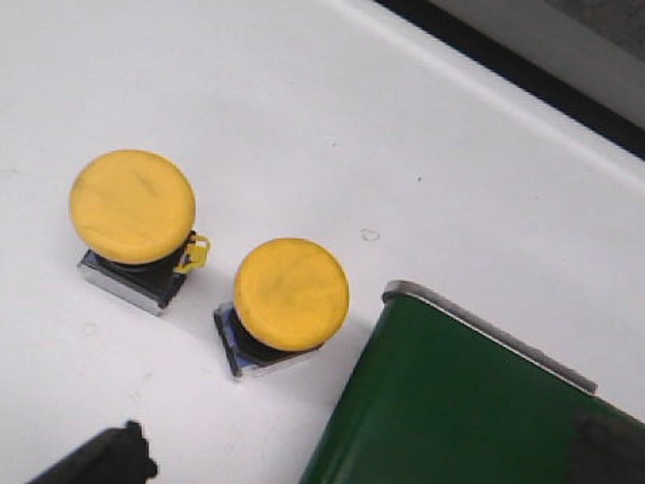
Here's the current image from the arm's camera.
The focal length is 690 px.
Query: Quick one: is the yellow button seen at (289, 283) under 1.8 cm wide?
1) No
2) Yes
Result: 1)
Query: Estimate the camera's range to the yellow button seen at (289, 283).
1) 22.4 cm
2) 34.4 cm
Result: 1)
